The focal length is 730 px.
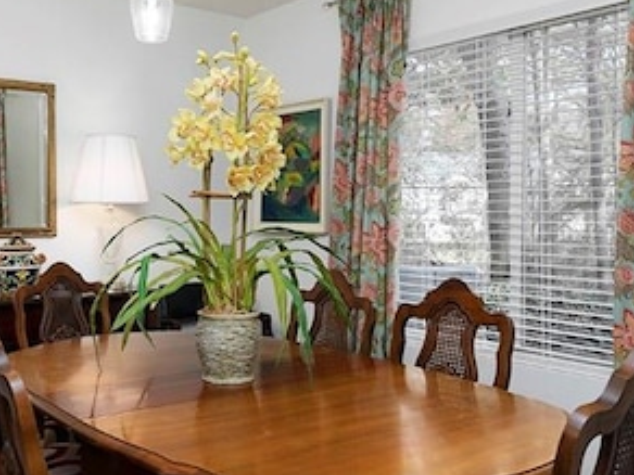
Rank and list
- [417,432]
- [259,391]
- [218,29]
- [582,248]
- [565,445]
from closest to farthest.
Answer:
[565,445] → [417,432] → [259,391] → [582,248] → [218,29]

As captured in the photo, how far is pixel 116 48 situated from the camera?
13.2 ft

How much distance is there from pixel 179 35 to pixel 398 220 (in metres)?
1.79

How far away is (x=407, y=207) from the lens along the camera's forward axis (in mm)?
3787

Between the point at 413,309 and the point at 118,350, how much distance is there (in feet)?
3.33

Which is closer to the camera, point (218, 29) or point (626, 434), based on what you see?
point (626, 434)

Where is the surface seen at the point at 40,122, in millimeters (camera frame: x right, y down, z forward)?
(-1467, -611, 3684)

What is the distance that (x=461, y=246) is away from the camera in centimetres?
359

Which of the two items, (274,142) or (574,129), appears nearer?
(274,142)

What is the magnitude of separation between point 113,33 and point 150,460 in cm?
318

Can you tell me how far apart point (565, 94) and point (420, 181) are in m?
0.80

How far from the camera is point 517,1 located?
3317mm

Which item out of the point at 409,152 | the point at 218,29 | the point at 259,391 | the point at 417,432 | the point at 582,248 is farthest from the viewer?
the point at 218,29

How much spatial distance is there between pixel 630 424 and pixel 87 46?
3.44 meters

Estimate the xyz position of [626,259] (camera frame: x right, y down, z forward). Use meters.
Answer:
(1.10, 0.07, 2.90)

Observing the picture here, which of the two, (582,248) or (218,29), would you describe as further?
(218,29)

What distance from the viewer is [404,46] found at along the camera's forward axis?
12.0 ft

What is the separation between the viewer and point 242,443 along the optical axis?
4.95ft

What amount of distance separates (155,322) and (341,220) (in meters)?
1.11

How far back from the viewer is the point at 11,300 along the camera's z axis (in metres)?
3.01

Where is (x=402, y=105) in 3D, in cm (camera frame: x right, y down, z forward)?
(40, -65, 367)

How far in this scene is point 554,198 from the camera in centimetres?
325

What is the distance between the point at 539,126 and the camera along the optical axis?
10.8ft
